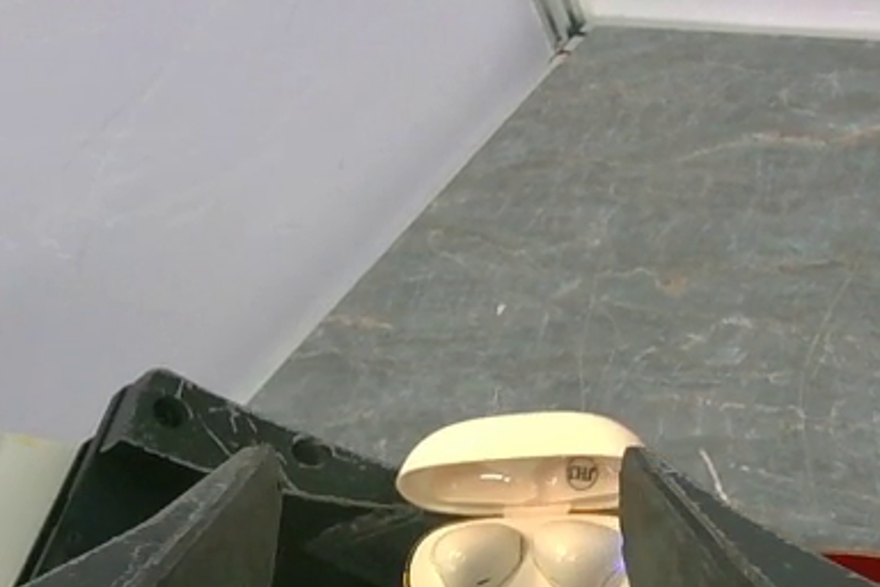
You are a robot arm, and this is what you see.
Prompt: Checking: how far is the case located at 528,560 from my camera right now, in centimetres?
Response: 17.3 centimetres

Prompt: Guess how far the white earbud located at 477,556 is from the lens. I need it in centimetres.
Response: 17.3 centimetres

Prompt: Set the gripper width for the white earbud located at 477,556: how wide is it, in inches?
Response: 0.6 inches

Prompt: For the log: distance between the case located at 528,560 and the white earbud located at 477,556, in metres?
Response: 0.010 metres

